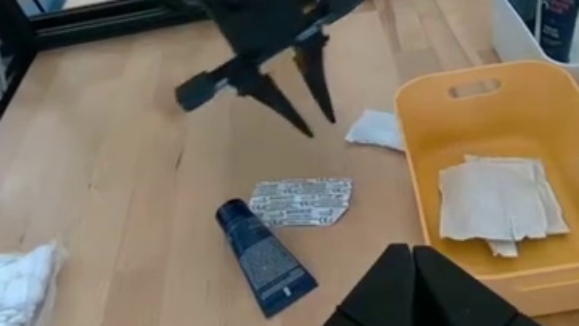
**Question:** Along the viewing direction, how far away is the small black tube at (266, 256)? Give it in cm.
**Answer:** 41.3 cm

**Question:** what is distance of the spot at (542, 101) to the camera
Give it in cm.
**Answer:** 41.8 cm

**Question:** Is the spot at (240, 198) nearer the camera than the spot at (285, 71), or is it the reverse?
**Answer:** The spot at (240, 198)

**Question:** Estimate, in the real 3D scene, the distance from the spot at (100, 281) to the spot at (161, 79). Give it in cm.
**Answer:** 28.8 cm

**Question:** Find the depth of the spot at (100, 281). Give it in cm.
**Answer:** 45.5 cm

